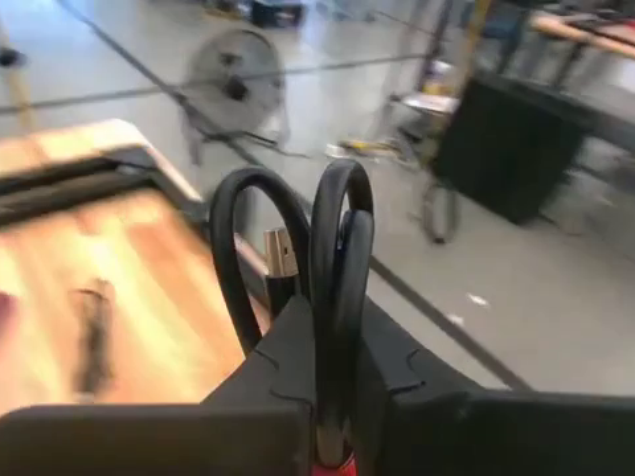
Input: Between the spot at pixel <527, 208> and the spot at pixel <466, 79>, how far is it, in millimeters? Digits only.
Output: 697
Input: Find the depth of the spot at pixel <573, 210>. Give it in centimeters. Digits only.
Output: 243.5
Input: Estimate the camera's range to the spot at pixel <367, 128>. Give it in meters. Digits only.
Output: 2.911
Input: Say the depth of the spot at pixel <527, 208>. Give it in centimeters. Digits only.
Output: 220.5
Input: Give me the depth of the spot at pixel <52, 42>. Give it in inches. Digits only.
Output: 120.4
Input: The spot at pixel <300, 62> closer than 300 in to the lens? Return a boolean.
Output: True
